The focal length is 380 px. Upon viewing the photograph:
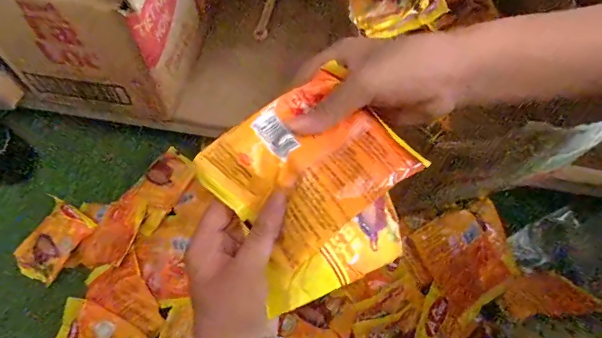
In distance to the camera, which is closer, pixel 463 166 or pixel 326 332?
pixel 326 332

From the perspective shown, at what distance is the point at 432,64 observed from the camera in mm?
244

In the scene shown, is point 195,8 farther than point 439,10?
Yes

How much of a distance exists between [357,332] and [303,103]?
0.32 meters

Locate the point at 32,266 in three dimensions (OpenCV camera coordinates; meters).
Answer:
(-0.406, 0.148, 0.564)

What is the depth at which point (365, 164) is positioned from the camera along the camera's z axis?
252mm

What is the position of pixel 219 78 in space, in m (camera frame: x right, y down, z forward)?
(-0.122, -0.134, 0.573)

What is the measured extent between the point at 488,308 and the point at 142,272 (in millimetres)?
492

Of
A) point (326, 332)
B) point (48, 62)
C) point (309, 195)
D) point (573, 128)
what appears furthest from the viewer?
point (48, 62)

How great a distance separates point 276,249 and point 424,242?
12.62 inches

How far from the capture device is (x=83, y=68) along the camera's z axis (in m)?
0.50

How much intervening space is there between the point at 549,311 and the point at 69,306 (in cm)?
66.3

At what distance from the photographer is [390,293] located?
0.49 metres

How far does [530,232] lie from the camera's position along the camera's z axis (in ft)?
1.93

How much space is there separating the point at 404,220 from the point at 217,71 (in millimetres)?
350

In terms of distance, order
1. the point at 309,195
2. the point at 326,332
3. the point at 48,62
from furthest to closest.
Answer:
the point at 48,62 > the point at 326,332 > the point at 309,195

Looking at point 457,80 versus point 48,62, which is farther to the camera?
point 48,62

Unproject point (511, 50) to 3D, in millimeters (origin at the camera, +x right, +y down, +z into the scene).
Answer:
(128, -72, 236)

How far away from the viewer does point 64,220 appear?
1.864 ft

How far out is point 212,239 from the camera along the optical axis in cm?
26.1

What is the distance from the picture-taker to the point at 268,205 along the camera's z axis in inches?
10.32

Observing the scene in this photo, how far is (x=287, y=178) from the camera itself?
0.25 metres

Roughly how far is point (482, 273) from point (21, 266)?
26.77 inches
